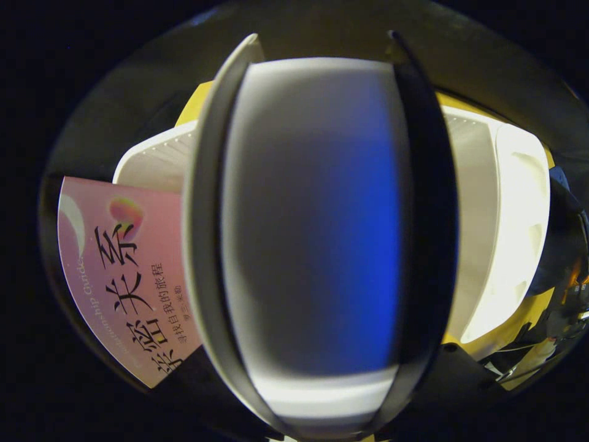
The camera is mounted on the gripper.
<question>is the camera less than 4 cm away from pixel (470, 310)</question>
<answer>no</answer>
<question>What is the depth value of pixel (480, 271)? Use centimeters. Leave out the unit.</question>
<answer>9.2</answer>
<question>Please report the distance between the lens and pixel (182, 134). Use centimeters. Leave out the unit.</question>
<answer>8.2</answer>
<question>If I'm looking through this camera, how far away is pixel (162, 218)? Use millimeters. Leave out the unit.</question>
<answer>95</answer>
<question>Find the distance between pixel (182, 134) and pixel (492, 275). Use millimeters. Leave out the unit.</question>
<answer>224</answer>
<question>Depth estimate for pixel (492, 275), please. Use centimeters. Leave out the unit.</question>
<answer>8.1</answer>
